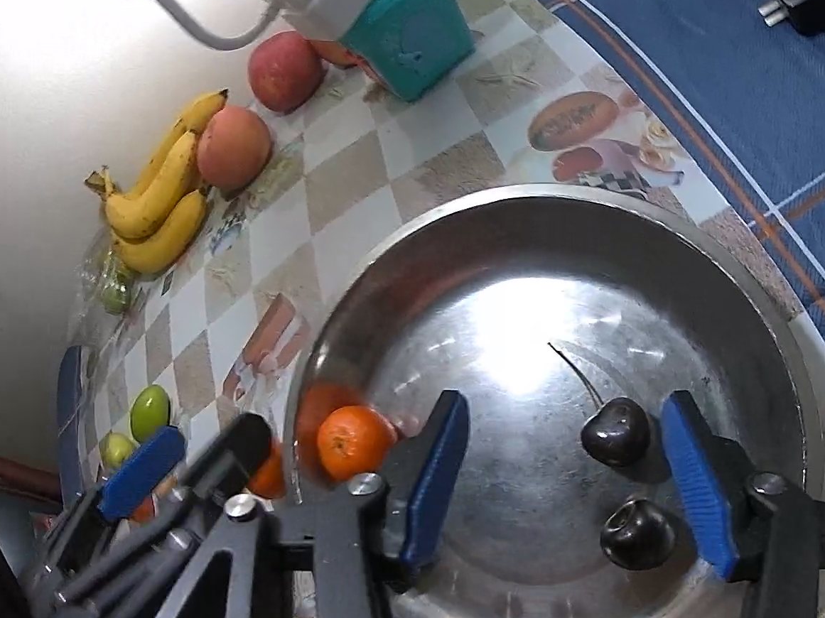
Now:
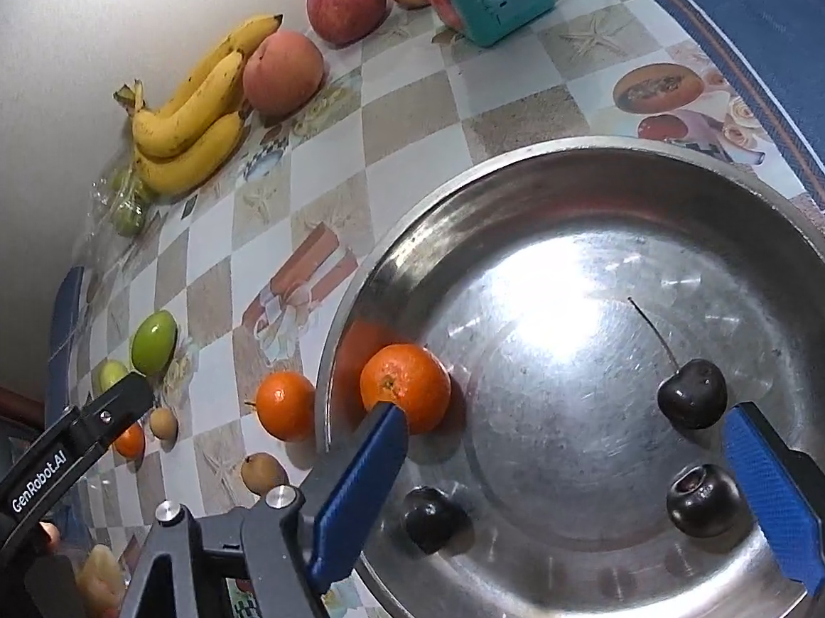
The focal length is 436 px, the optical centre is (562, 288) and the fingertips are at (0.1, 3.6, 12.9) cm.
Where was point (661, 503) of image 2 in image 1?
[598, 539]
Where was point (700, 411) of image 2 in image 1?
[621, 450]
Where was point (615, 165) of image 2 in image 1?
[521, 213]
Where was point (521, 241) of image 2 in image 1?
[449, 298]
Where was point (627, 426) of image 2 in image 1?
[560, 466]
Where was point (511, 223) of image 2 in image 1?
[437, 281]
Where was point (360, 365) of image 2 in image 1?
[317, 428]
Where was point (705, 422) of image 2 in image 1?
[629, 459]
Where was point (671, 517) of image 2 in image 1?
[605, 553]
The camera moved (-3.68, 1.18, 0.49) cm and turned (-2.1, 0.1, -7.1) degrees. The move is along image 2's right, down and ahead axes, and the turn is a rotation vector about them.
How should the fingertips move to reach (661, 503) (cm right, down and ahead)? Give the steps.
In image 1: (598, 539)
Lens distortion: too large to triangulate
Depth ≈ 16.0 cm
Right of the camera ≈ 4.1 cm
Down from the camera ≈ 8.8 cm
From the fingertips = (right, down, depth) - fingertips = (4.1, 8.8, 16.0) - (0.1, 3.6, 12.9) = (4.0, 5.2, 3.1) cm
Between the fingers? no
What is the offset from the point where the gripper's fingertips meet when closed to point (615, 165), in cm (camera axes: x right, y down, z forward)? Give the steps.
In image 1: (521, 213)
Lens distortion: small
With the camera's turn undone = (521, 213) rotated by (2.1, -0.1, 7.1) degrees = (531, 192)
Shift in x = 531 - 615 = -84 px
Pixels from centre = 531 - 562 = -31 px
Depth = (focal length × move right - pixels from centre × move ahead) / shift = (436 × (-3.68) - (-31) × 0.49) / (-84) = (-1604.48 - (-15.19)) / (-84) = -1589.29 / (-84) = 18.9 cm
Right of the camera ≈ 2.4 cm
Down from the camera ≈ -5.5 cm
From the fingertips = (right, down, depth) - fingertips = (2.4, -5.5, 18.9) - (0.1, 3.6, 12.9) = (2.3, -9.1, 6.0) cm
Between the fingers? no
